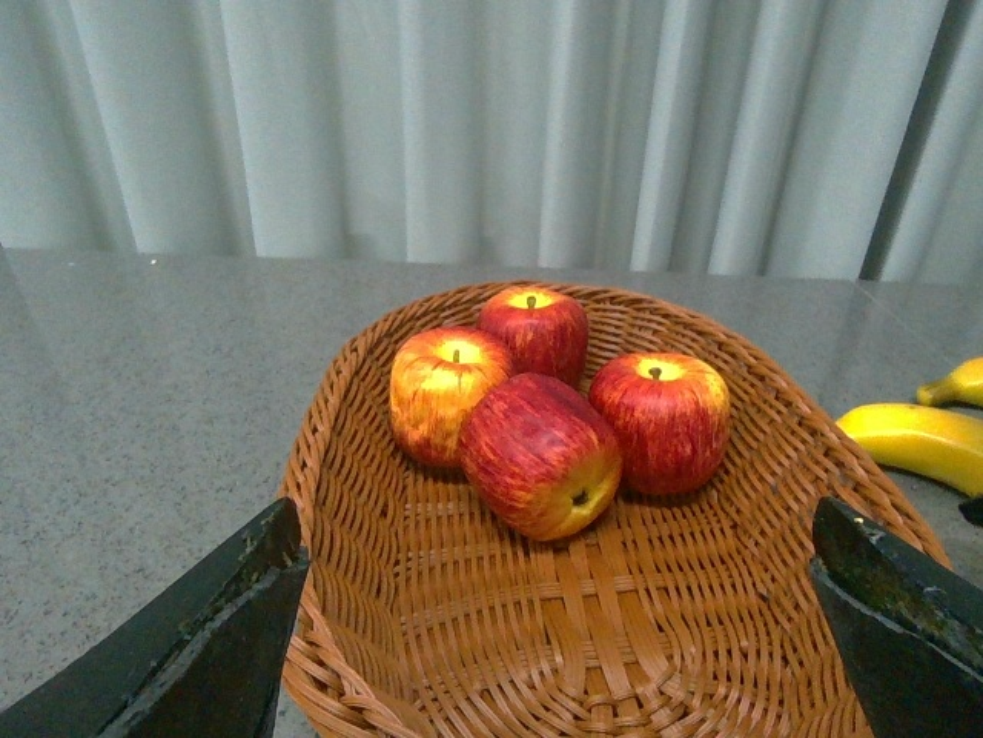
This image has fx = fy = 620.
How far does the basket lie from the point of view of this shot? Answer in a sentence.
The basket appears at a camera distance of 9.4 inches.
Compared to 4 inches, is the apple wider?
No.
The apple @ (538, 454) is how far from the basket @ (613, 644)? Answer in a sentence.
The real-world distance between the basket and the apple is approximately 3.1 inches.
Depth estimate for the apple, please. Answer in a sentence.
The estimated depth of the apple from the camera is 10.0 inches.
